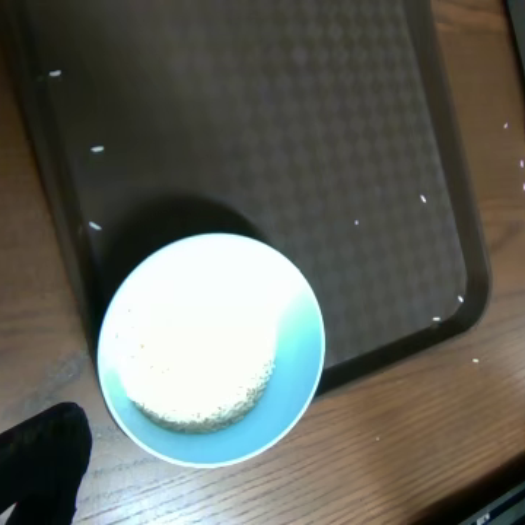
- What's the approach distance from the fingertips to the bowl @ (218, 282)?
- 172 millimeters
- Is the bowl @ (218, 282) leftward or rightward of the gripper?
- left
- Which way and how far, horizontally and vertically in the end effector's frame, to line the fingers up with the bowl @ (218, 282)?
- left 57 millimeters and down 59 millimeters
